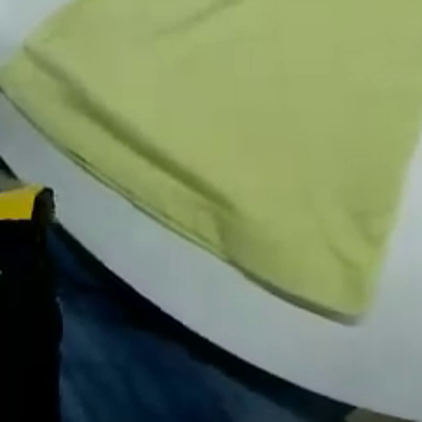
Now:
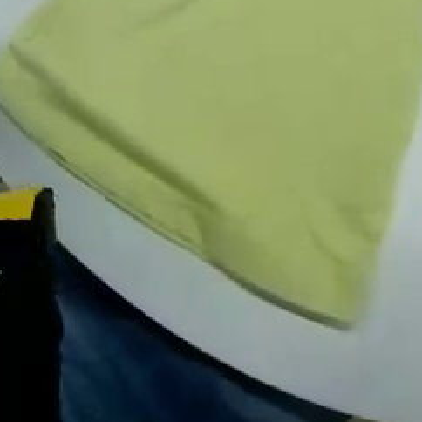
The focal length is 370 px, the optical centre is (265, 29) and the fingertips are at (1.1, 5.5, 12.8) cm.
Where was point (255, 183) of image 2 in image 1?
[272, 188]
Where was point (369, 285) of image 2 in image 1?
[375, 284]
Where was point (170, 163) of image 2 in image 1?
[190, 166]
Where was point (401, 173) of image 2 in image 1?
[406, 180]
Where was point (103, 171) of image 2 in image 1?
[123, 173]
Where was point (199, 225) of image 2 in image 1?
[218, 226]
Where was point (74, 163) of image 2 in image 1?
[92, 163]
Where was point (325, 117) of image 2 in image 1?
[337, 128]
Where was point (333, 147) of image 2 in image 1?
[345, 156]
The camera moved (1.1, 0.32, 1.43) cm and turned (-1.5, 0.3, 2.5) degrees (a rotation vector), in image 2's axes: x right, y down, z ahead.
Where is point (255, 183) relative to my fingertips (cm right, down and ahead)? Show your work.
Match in image 1: (272, 188)
Lens distortion: large, but it mostly cancels out here
Corrected for the turn = (272, 188) rotated by (1.5, -0.3, -2.5) degrees = (277, 176)
Parallax in x = 277 − 255 = 22 px
Pixels from centre = 277 − 265 = 12 px
Depth = (focal length × move right − pixels from centre × move ahead) ÷ parallax = (370 × 1.1 − 12 × 1.43) ÷ 22 = (407 − 17.16) ÷ 22 = 389.84 ÷ 22 = 17.7 cm
Right of the camera ≈ -0.5 cm
Down from the camera ≈ 7.9 cm
Offset = (right, down, depth) − fingertips = (-0.5, 7.9, 17.7) − (1.1, 5.5, 12.8) = (-1.6, 2.4, 4.9) cm
Between the fingers? no
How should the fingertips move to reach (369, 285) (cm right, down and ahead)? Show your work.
Match in image 1: (375, 284)
Lens distortion: too large to triangulate
Depth by eye ≈ 12.7 cm
Right of the camera ≈ 4.4 cm
Down from the camera ≈ 11.1 cm
Offset = (right, down, depth) − fingertips = (4.4, 11.1, 12.7) − (1.1, 5.5, 12.8) = (3.3, 5.6, -0.1) cm
Between the fingers? no
